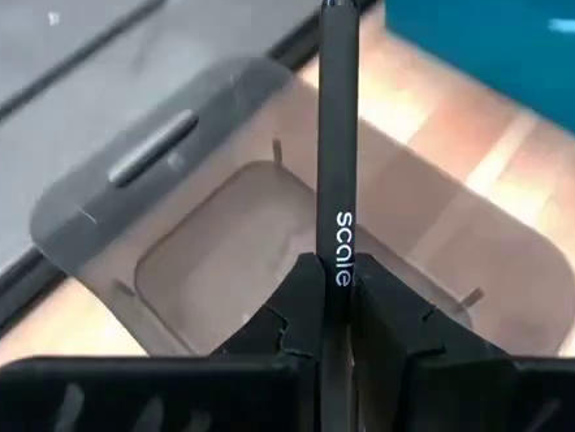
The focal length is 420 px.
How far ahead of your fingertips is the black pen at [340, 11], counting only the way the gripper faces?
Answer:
12 mm.
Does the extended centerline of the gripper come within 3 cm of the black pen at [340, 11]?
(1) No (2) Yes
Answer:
1
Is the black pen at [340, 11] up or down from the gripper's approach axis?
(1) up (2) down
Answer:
1
